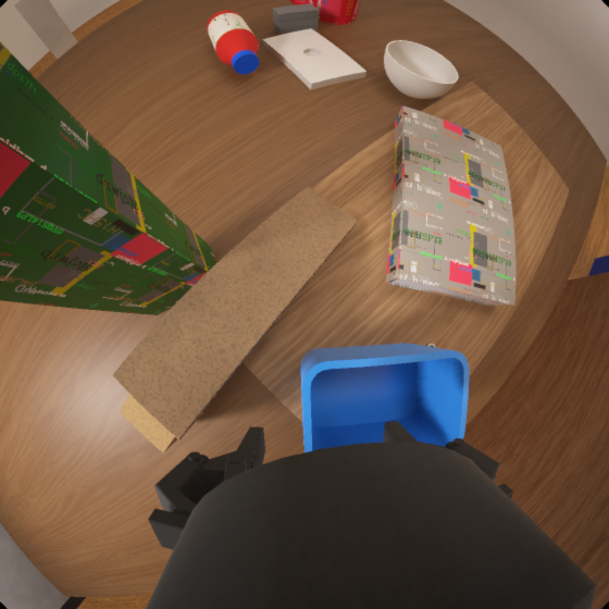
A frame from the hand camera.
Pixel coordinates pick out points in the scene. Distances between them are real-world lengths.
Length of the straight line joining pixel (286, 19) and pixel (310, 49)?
roughly 8 cm

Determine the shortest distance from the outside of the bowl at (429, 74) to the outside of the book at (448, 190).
roughly 4 cm

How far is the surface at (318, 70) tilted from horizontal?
roughly 0 deg

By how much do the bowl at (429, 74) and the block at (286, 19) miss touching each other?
roughly 13 cm

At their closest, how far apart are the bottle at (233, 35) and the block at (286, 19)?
roughly 5 cm

